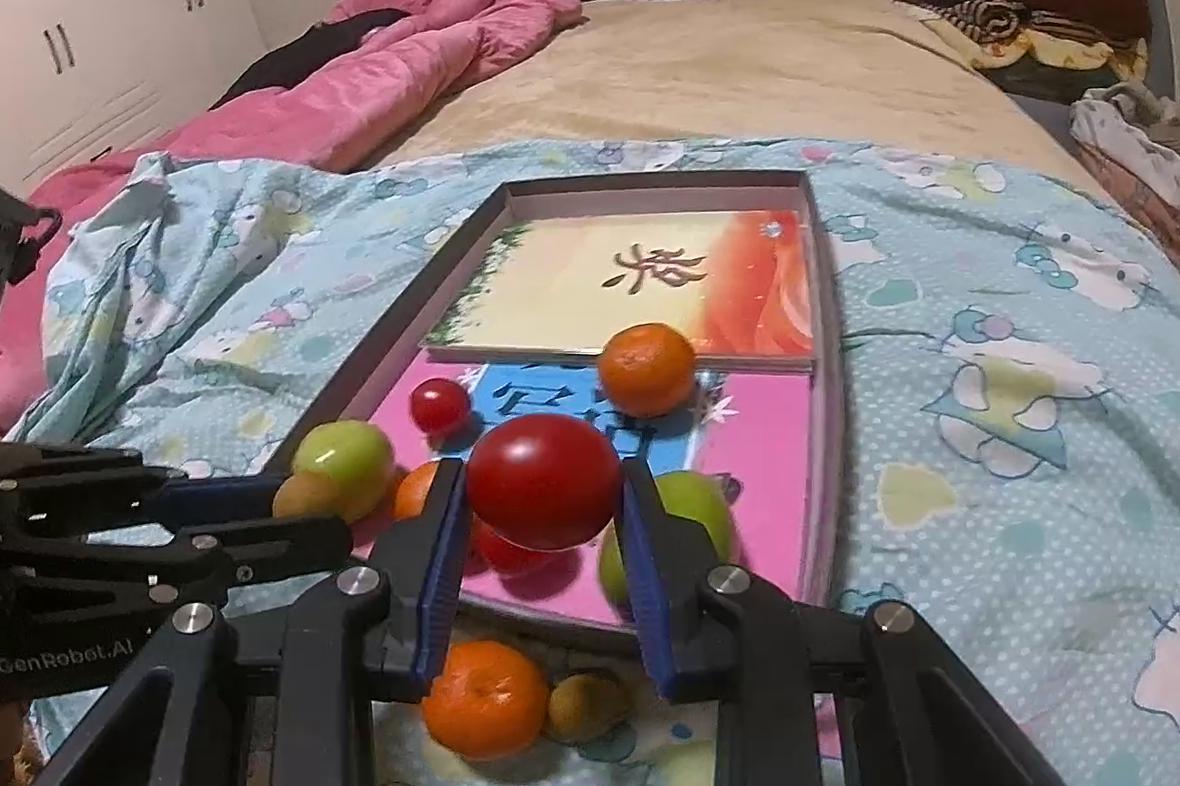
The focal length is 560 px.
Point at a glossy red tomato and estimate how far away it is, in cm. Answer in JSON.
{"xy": [544, 478], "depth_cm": 10.2}
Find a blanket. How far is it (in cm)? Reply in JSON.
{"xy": [267, 265], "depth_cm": 48.6}
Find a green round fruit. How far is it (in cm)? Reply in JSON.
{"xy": [690, 495], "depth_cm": 16.1}
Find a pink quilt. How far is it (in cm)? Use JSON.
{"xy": [322, 117], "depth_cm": 62.1}
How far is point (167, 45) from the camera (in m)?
1.881
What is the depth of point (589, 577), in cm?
18.3
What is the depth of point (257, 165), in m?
0.511
